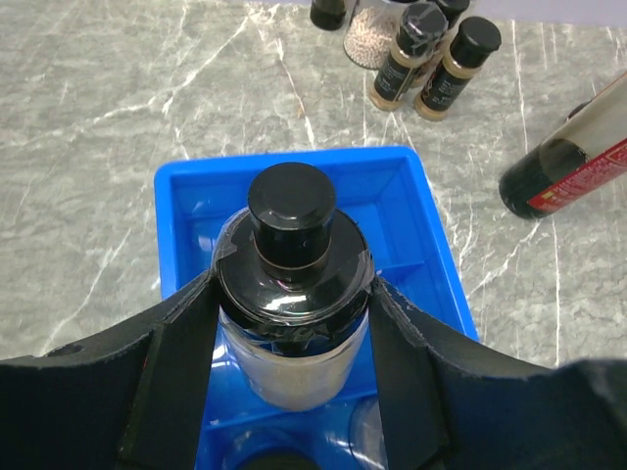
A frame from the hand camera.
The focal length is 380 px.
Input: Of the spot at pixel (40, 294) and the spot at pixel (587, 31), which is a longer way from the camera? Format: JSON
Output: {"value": "spot at pixel (587, 31)"}
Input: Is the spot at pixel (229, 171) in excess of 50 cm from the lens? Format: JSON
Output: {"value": false}
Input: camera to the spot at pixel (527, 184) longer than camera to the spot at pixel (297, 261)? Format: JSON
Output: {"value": true}
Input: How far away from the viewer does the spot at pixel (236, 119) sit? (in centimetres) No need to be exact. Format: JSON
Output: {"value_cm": 39}
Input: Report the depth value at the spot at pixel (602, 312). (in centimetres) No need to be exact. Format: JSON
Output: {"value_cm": 38}
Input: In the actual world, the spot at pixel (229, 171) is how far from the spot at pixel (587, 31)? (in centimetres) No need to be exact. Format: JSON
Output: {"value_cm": 59}
